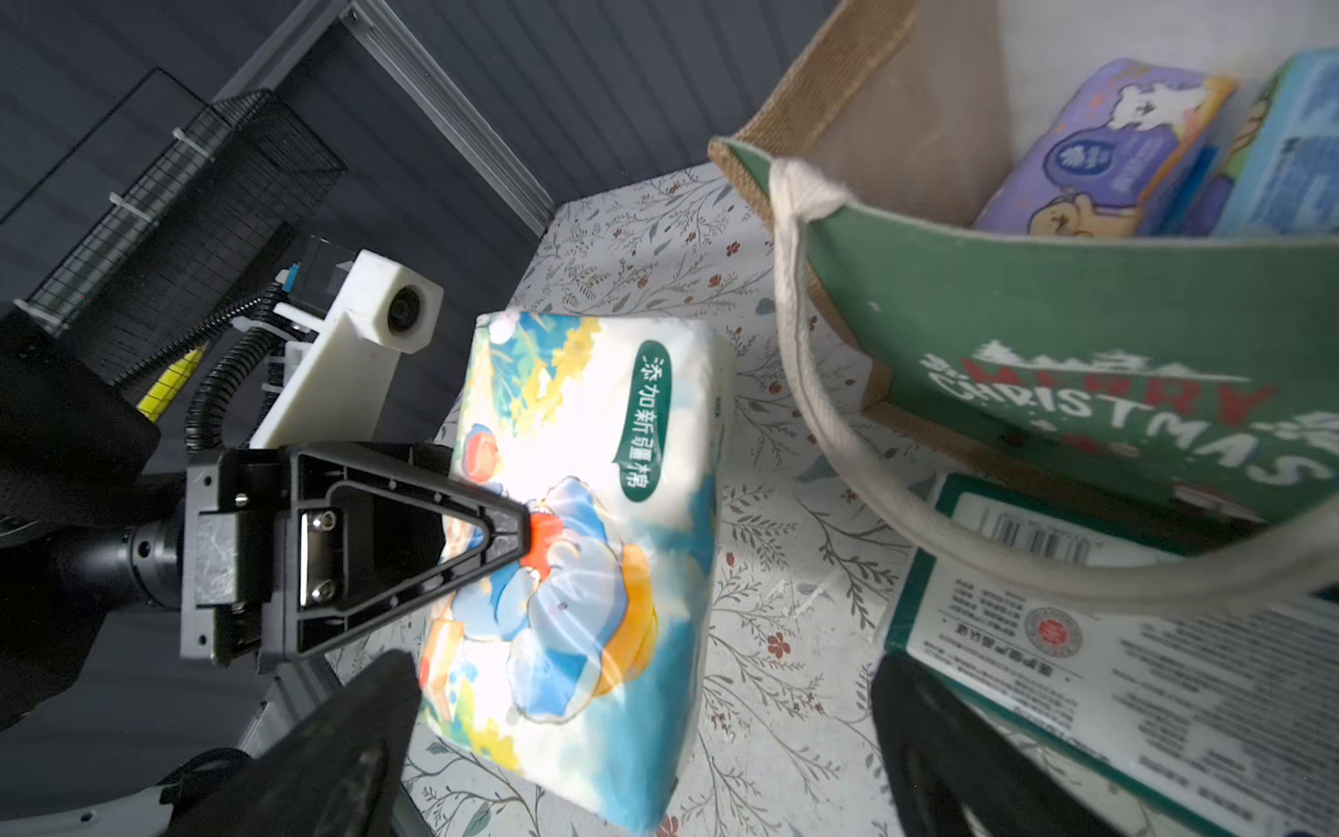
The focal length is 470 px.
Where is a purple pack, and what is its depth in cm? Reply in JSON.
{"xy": [1095, 181], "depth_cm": 19.9}
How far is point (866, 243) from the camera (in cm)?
14.3
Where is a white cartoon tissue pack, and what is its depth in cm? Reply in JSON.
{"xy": [560, 669], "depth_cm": 14.6}
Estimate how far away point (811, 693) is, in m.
0.28
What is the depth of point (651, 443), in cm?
14.9
